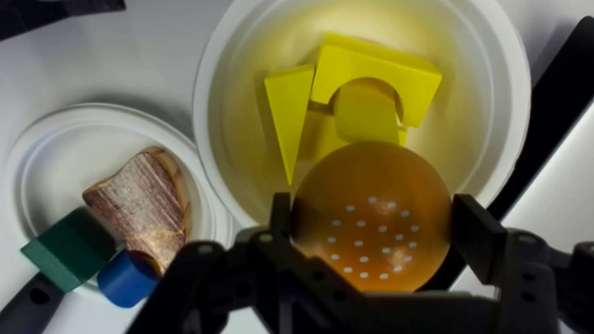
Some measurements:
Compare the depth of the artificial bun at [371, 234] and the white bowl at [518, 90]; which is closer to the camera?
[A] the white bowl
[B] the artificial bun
B
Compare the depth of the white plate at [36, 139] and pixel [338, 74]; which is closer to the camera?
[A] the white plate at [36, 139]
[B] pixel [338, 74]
B
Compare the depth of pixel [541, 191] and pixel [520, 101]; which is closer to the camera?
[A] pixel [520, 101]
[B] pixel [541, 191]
A
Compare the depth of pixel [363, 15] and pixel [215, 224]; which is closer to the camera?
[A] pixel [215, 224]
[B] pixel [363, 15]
B
